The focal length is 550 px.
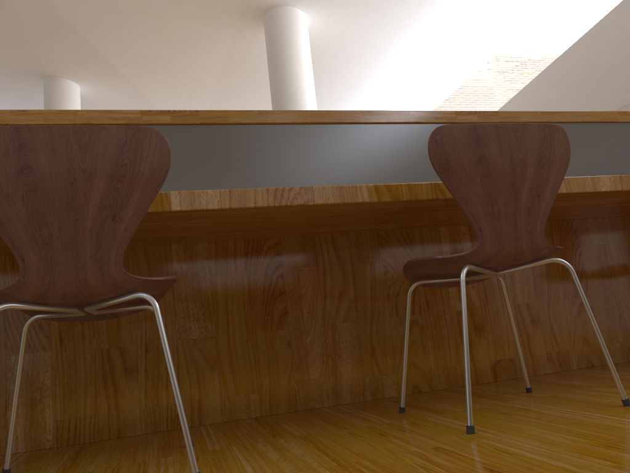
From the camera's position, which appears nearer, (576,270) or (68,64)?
(576,270)

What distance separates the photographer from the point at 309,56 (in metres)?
5.23

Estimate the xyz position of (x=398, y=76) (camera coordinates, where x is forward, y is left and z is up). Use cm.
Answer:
(650, -99, 191)

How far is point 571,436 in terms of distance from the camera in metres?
1.03

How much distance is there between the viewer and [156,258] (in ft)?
5.57

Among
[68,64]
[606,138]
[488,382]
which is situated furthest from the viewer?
[68,64]

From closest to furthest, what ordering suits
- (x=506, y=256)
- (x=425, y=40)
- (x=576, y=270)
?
1. (x=506, y=256)
2. (x=576, y=270)
3. (x=425, y=40)

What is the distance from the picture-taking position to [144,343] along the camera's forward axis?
1642 mm

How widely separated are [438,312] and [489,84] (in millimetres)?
3942

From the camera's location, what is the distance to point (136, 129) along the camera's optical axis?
42.7 inches

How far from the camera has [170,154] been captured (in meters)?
1.11

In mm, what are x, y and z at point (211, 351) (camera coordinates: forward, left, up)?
(1686, 320, -357)

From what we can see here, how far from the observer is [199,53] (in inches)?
239

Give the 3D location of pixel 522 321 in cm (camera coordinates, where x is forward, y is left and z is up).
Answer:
(198, -75, -31)

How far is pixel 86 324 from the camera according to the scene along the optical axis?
1.61m

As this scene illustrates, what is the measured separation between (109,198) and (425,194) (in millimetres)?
807

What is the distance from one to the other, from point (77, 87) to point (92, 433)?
254 inches

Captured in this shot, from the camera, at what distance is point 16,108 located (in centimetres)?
809

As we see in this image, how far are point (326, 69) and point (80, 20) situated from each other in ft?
8.71

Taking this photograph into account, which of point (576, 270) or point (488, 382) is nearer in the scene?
point (488, 382)

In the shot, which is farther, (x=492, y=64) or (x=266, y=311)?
(x=492, y=64)

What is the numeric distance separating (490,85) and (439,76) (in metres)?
1.01

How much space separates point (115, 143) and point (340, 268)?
3.13ft
